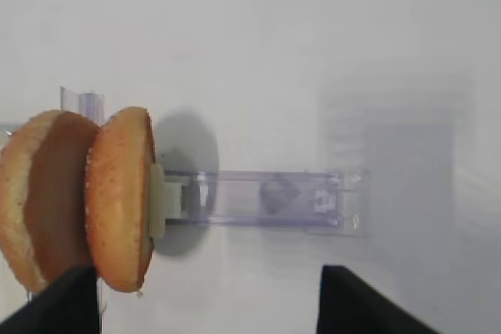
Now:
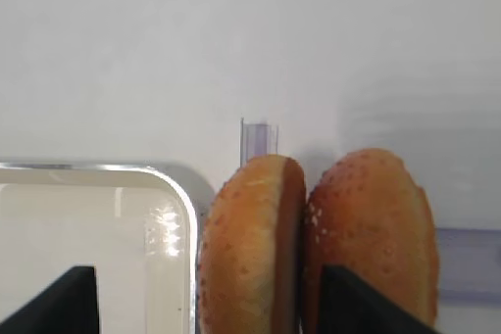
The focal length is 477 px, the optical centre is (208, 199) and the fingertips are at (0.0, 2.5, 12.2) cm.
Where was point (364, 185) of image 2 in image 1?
[110, 129]
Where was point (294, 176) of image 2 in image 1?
[77, 126]
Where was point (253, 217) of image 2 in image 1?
[21, 147]
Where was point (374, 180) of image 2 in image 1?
[117, 125]
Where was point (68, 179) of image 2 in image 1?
out of view
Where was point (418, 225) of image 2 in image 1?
[135, 152]
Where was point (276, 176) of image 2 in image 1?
[48, 122]
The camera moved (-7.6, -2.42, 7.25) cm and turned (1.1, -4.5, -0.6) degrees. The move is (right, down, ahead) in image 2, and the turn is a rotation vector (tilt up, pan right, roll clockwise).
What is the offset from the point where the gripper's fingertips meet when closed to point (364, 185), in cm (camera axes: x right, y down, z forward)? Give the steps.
In image 1: (110, 129)
Lens distortion: small
Without the rotation = (110, 129) rotated by (-1.1, 4.5, 0.6) degrees = (149, 138)
Parallax in x = 149 - 364 = -215 px
Pixels from centre = 149 - 208 = -59 px
Depth = (focal length × move right - pixels from centre × move ahead) / parallax = (477 × (-7.6) - (-59) × 7.25) / (-215) = (-3625.2 - (-427.75)) / (-215) = -3197.45 / (-215) = 14.9 cm
Right of the camera = (x - centre x) × depth / focal length = (364 - 208) × 14.9 / 477 = 4.9 cm
Down from the camera = (y - centre y) × depth / focal length = (185 - 199) × 14.9 / 477 = -0.4 cm
From the fingertips = (right, down, depth) - fingertips = (4.9, -0.4, 14.9) - (0.0, 2.5, 12.2) = (4.9, -2.9, 2.7) cm
Between the fingers? no
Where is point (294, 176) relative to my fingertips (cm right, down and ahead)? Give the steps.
In image 1: (77, 126)
Lens distortion: small
Without the rotation = (77, 126) rotated by (-1.1, 4.5, 0.6) degrees = (118, 135)
Parallax in x = 118 - 294 = -176 px
Pixels from centre = 118 - 208 = -90 px
Depth = (focal length × move right - pixels from centre × move ahead) / parallax = (477 × (-7.6) - (-90) × 7.25) / (-176) = (-3625.2 - (-652.5)) / (-176) = -2972.7 / (-176) = 16.9 cm
Right of the camera = (x - centre x) × depth / focal length = (294 - 208) × 16.9 / 477 = 3.0 cm
Down from the camera = (y - centre y) × depth / focal length = (176 - 199) × 16.9 / 477 = -0.8 cm
From the fingertips = (right, down, depth) - fingertips = (3.0, -0.8, 16.9) - (0.0, 2.5, 12.2) = (3.0, -3.3, 4.7) cm
Between the fingers? no
